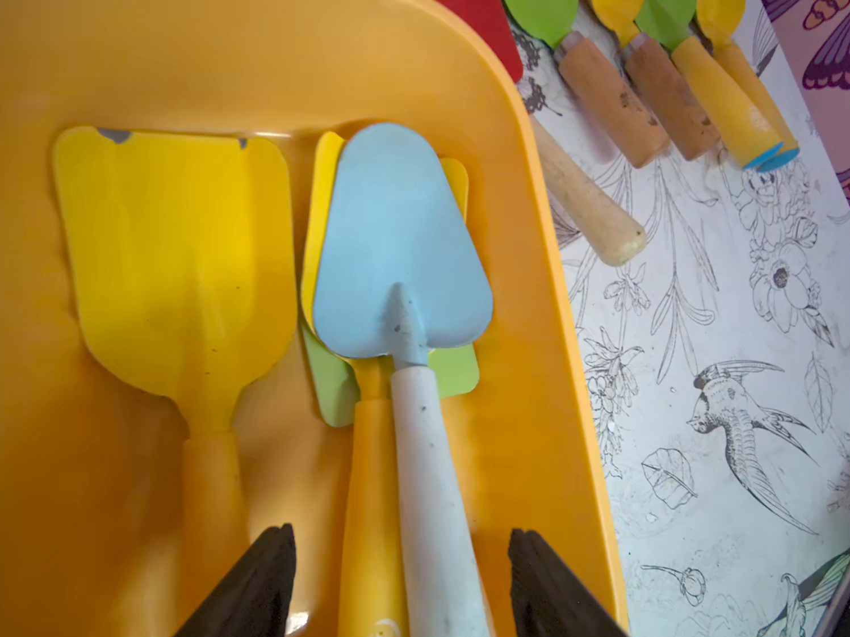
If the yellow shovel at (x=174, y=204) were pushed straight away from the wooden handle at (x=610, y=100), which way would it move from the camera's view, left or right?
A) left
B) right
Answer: A) left
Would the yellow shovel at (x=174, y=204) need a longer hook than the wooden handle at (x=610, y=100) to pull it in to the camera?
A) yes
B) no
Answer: B) no
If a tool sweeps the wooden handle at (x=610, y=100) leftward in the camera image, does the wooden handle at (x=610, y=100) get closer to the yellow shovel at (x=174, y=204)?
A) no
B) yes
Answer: B) yes
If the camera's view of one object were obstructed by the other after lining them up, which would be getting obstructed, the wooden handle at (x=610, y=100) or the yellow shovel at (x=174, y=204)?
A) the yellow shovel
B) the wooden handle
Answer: B) the wooden handle
